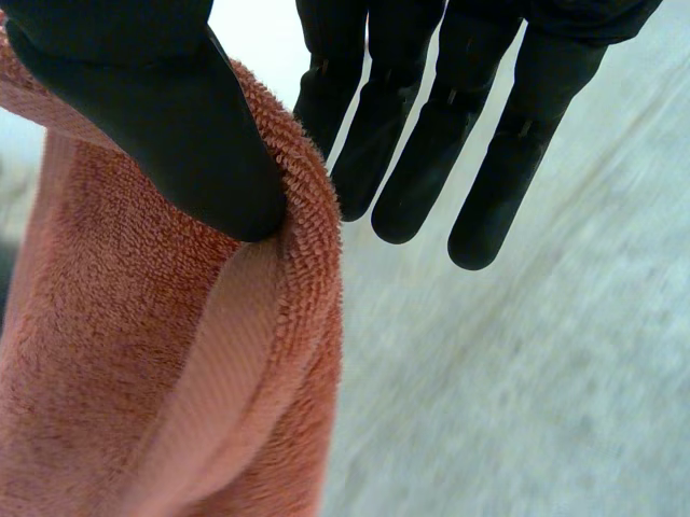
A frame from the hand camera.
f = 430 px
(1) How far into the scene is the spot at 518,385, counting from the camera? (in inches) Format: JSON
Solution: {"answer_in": 23.9}
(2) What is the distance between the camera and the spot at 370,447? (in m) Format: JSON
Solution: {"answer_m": 0.669}
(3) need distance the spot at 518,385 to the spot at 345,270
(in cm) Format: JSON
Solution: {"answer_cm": 34.5}
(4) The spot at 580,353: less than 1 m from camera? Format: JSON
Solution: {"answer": true}
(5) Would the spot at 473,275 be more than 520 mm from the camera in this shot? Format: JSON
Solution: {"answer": true}
